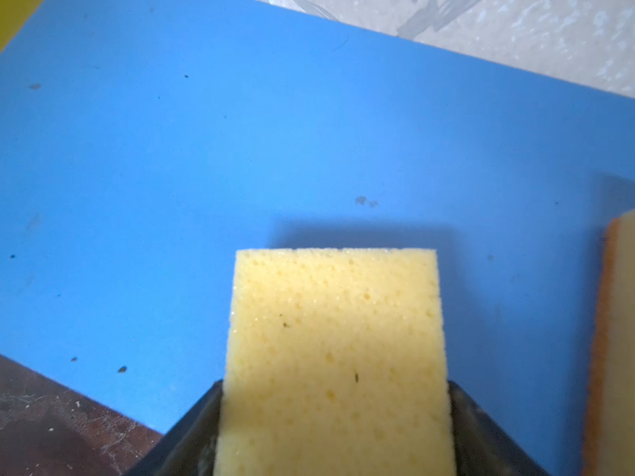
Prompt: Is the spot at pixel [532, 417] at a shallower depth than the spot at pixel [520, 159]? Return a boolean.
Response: True

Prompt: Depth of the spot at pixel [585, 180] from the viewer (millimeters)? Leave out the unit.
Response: 114

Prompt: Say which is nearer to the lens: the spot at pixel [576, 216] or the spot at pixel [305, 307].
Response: spot at pixel [305, 307]

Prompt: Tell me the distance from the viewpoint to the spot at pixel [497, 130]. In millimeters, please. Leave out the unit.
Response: 124

